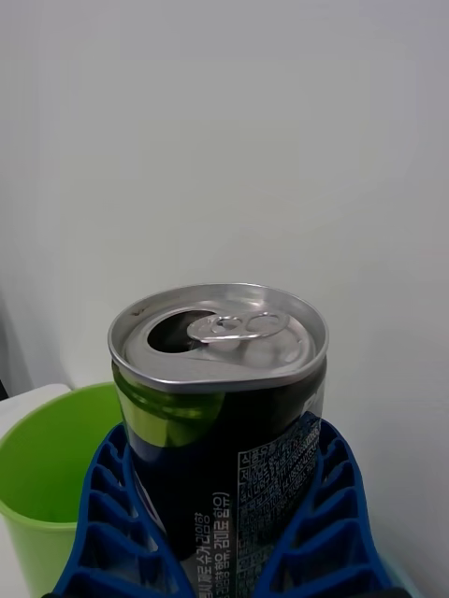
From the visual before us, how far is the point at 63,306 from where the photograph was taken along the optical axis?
2.052 ft

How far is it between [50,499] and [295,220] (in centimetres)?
32.5

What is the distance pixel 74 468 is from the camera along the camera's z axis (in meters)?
0.36

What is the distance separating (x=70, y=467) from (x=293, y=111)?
36.0 cm

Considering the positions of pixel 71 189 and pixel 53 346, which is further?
pixel 53 346

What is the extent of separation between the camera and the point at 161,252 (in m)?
0.34

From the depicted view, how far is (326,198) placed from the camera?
0.19m

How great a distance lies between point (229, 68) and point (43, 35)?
1.062 feet

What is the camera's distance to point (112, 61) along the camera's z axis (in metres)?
0.32

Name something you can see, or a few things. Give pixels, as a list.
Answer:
- can (222, 430)

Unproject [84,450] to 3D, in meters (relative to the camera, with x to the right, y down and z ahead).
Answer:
(-0.136, 0.149, 0.366)

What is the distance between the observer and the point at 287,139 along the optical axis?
204 mm

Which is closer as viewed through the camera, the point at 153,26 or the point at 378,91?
the point at 378,91

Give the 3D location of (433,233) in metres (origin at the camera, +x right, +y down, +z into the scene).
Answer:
(0.092, -0.030, 0.158)

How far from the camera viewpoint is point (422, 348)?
17.4 centimetres

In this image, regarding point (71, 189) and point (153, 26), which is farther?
point (71, 189)

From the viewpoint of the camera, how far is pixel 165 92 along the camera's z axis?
0.28 m

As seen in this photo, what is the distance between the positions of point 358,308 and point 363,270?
2.1 cm
